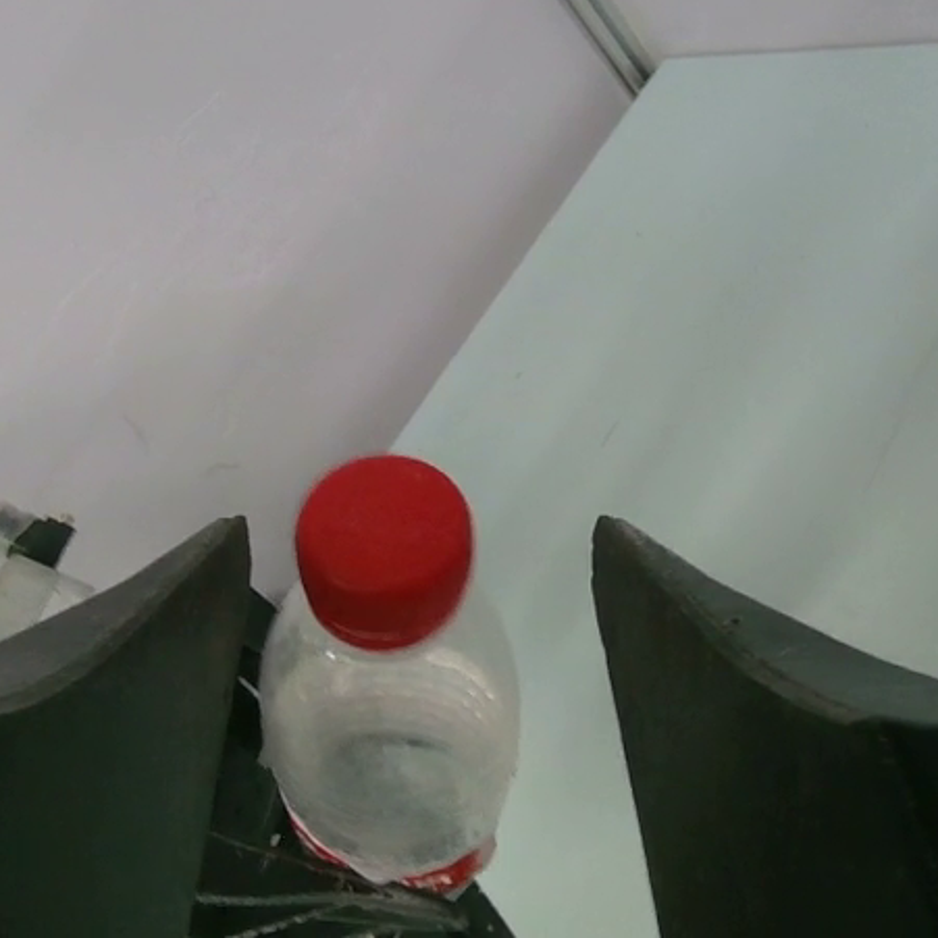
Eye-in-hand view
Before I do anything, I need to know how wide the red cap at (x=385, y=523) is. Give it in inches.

1.2 in.

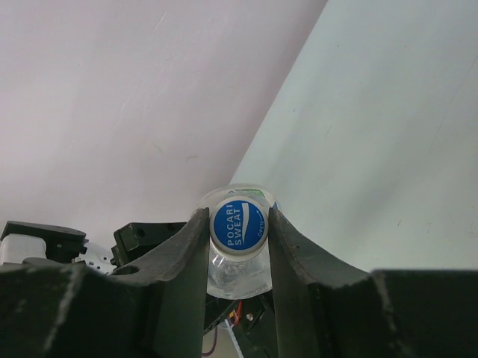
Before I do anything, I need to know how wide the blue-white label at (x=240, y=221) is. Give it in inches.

0.9 in.

